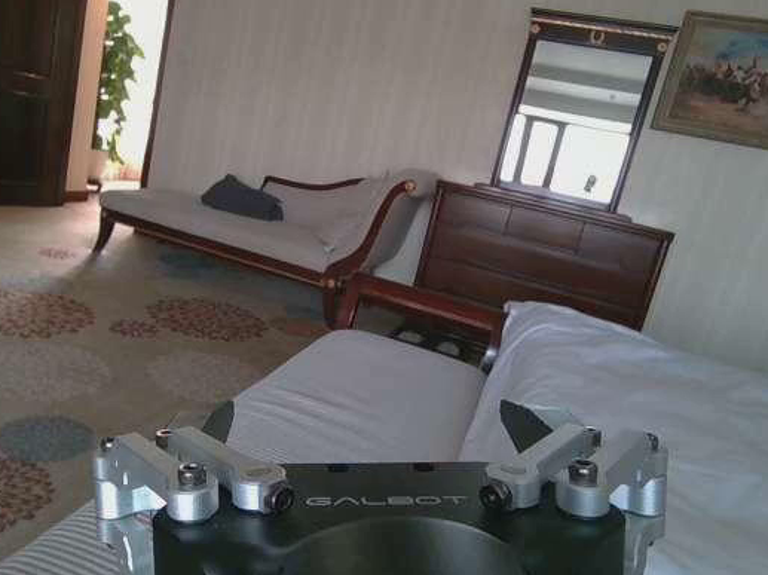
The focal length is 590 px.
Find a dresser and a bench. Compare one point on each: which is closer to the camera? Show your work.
Dresser: pixel (542, 248), depth ~ 285.1 cm
Bench: pixel (351, 395), depth ~ 117.6 cm
Depths: 117.6 < 285.1
Closer: bench
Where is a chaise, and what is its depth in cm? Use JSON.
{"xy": [260, 219], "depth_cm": 345.3}
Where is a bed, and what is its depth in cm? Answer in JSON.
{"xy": [691, 436], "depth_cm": 85.3}
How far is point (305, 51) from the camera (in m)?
3.520
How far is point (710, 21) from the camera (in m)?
2.848
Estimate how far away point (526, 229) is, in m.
2.866
